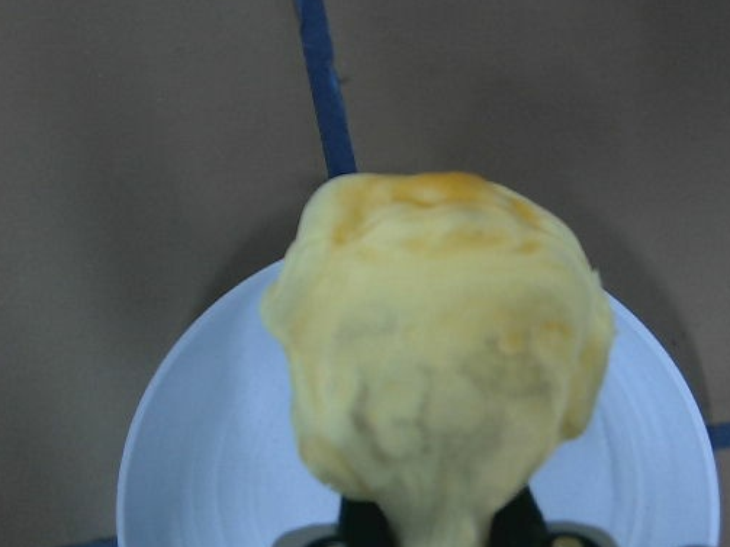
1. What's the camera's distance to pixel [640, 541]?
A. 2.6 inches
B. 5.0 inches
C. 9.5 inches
C
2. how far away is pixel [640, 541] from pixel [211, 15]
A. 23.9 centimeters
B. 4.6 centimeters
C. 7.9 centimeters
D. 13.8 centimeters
A
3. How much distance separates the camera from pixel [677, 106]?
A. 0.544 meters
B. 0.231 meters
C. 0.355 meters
B
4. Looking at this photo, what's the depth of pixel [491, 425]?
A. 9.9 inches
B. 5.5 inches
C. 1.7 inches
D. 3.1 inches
B
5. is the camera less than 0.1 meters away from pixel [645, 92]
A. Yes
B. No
B
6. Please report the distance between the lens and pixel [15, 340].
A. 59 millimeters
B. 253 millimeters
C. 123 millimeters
B
